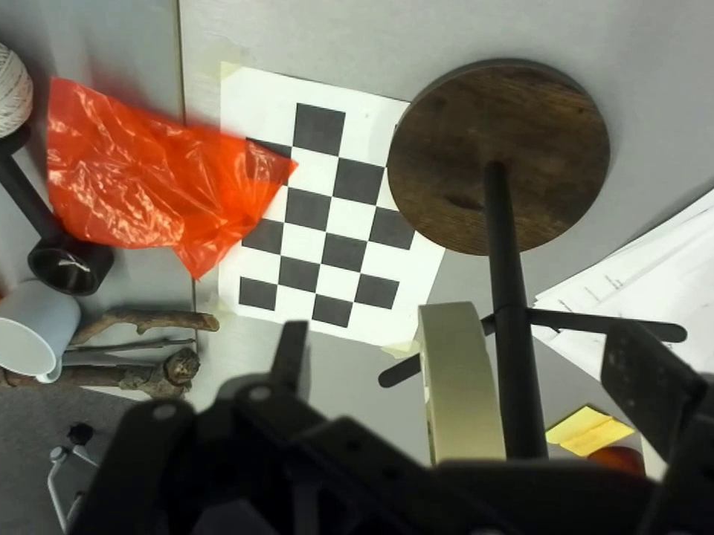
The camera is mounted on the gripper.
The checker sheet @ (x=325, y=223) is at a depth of 50 cm.
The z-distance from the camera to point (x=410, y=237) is 50 cm.
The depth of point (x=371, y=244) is 51 cm.
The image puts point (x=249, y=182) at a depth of 47 cm.
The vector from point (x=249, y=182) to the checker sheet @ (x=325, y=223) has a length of 8 cm.
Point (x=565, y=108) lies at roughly 39 cm from the camera.
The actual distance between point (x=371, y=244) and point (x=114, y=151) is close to 24 cm.
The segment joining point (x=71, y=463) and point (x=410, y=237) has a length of 238 cm.
